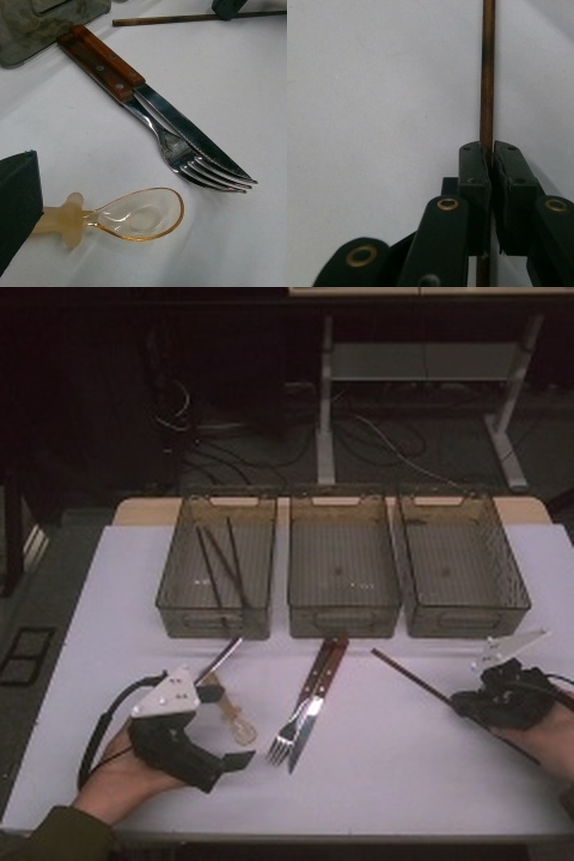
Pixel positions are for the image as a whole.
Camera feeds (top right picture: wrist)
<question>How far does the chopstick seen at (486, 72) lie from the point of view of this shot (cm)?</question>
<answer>12.0 cm</answer>
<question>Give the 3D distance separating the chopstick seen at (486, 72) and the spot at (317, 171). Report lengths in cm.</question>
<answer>8.8 cm</answer>
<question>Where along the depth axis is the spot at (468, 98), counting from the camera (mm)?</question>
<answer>120 mm</answer>
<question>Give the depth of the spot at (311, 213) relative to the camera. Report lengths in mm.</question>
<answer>113 mm</answer>
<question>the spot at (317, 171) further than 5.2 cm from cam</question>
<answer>Yep</answer>
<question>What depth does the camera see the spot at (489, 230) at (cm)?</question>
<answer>7.8 cm</answer>
